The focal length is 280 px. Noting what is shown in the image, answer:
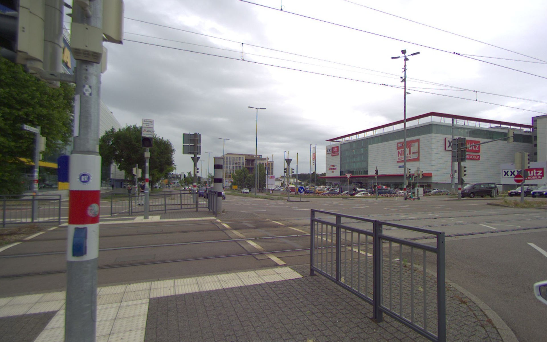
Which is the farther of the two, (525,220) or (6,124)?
(6,124)

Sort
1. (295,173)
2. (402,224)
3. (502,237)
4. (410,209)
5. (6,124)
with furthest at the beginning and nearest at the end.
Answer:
(295,173) > (6,124) > (410,209) > (402,224) > (502,237)

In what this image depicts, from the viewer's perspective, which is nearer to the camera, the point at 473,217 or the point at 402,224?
the point at 402,224

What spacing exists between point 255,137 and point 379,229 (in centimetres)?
3270

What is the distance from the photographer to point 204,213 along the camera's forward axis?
38.3 feet

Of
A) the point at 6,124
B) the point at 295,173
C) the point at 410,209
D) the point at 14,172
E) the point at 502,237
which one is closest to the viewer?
the point at 502,237

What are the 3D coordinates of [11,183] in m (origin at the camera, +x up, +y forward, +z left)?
(-0.93, 25.37, 23.87)

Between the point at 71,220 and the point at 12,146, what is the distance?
21.3 m

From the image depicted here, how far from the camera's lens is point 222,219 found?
33.1 ft

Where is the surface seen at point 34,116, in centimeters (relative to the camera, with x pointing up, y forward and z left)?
(482, 2479, 2128)

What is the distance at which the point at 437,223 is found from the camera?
365 inches

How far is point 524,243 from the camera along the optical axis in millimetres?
6453

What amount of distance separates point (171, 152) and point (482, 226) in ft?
151

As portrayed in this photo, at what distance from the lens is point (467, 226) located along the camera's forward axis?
28.4ft

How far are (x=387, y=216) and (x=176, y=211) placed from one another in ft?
29.8

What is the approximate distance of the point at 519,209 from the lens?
46.0 ft

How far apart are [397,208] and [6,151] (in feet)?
110

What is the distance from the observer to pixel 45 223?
29.3ft

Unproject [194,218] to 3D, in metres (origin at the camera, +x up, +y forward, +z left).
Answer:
(-1.62, 10.48, 3.02)

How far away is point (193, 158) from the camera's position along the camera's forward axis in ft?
84.7

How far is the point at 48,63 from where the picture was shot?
2.14 m

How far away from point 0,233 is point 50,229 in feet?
3.42

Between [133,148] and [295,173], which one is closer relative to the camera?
[133,148]
